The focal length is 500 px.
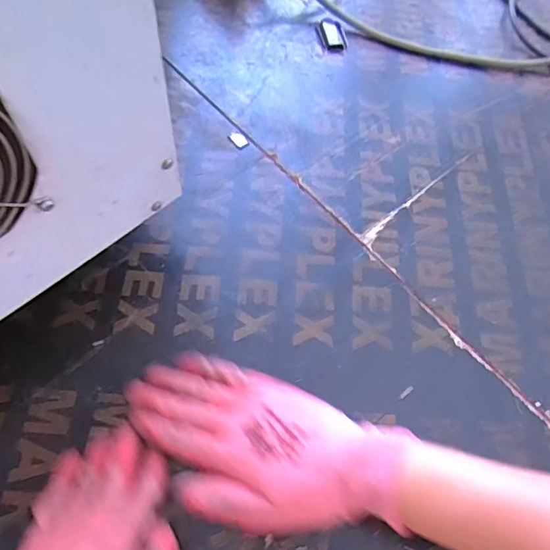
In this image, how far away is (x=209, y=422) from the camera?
0.338 m

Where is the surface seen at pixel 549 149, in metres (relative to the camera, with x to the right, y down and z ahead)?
(0.277, -0.127, 0.510)

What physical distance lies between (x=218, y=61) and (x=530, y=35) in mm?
378

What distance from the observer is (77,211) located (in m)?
0.311

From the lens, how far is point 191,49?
533 millimetres

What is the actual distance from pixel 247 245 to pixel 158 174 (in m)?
0.110

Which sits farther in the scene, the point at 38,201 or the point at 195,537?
the point at 195,537

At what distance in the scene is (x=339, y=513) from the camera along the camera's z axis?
0.308 meters

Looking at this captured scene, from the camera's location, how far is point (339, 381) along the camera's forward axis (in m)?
0.383

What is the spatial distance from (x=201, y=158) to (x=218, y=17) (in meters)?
0.207

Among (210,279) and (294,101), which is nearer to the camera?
(210,279)

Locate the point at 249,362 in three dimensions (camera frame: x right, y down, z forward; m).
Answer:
(-0.019, 0.067, 0.382)

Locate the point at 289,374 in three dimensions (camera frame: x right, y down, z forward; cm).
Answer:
(1.1, 7.5, 38.1)

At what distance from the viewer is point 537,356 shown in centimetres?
39.5

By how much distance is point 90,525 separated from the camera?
0.303 m

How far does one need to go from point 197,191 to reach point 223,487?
0.827ft

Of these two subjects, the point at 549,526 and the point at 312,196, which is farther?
the point at 312,196

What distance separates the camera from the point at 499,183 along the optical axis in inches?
18.95

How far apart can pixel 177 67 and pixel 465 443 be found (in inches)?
17.25

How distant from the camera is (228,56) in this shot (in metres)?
0.536

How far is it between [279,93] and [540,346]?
0.339 metres

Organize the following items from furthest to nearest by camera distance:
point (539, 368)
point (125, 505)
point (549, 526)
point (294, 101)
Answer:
point (294, 101) > point (539, 368) > point (125, 505) > point (549, 526)

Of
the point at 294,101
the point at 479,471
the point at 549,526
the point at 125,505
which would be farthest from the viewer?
the point at 294,101
